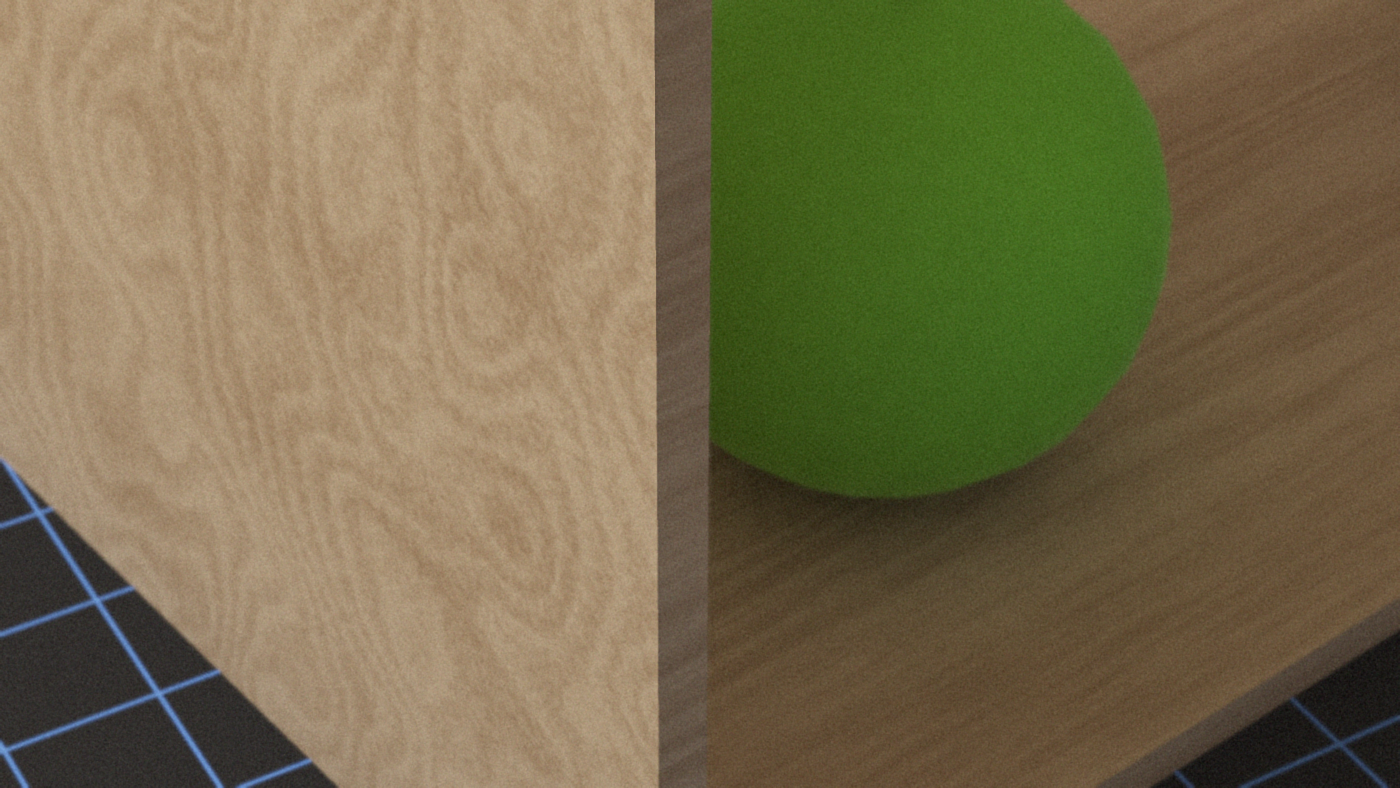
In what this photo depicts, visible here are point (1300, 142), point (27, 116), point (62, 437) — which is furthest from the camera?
point (1300, 142)

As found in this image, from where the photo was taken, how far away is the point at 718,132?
416 millimetres

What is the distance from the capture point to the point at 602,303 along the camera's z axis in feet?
1.034

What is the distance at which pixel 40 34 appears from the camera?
1.307ft

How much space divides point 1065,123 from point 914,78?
0.021 m

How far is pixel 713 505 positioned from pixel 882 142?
68 mm

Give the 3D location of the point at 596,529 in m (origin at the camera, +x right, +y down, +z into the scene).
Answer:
(-0.011, 0.014, 0.334)

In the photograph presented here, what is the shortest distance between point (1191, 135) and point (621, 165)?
24.2 cm

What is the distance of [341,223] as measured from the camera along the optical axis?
1.159 feet

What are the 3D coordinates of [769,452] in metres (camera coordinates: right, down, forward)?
(0.009, 0.008, 0.430)

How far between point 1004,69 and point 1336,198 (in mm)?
116

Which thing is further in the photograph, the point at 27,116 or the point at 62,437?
the point at 62,437

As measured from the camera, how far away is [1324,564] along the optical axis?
44.3 cm

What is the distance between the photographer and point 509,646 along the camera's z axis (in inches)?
14.24

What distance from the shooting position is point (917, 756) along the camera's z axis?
1.355 feet

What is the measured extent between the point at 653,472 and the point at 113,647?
0.466ft

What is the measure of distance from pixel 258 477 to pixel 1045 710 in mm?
105

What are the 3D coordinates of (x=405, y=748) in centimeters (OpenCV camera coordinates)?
(-3.6, 4.3, 39.6)

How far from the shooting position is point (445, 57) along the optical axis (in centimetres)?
32.1

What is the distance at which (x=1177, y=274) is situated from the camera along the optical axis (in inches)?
19.54

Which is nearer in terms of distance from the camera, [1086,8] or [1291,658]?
[1291,658]

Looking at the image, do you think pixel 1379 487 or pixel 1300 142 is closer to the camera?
pixel 1379 487

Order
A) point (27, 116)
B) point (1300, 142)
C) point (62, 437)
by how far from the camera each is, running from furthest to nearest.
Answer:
point (1300, 142), point (62, 437), point (27, 116)
